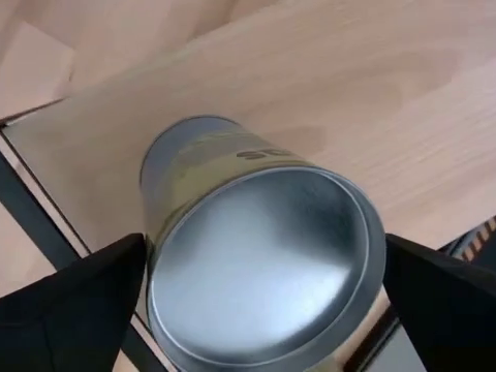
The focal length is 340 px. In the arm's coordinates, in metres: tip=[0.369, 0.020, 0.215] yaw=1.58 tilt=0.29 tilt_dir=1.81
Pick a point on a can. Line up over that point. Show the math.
Can: at (268, 238)
Spot straight below the gripper: (261, 239)
Offset right in the picture ≈ 0.003 m
Offset up in the picture ≈ 0.000 m
Picture right, in the arm's axes = (cos(yaw), sin(yaw)) = (cos(1.58), sin(1.58)) = (-0.009, 1.000)
Picture up, in the arm's axes = (-sin(yaw), cos(yaw)) = (-1.000, -0.009)
Move = offset right · picture right + offset up · picture up = 0.003 · (-0.009, 1.000) + 0.000 · (-1.000, -0.009) = (0.000, 0.003) m
Goal = tip + move = (0.369, 0.020) + (0.000, 0.003) = (0.369, 0.023) m
Distance to move = √(0.000² + 0.003²) = 0.003 m
Lined up to begin with (within 0.02 m)? 0.003 < 0.02, so yes
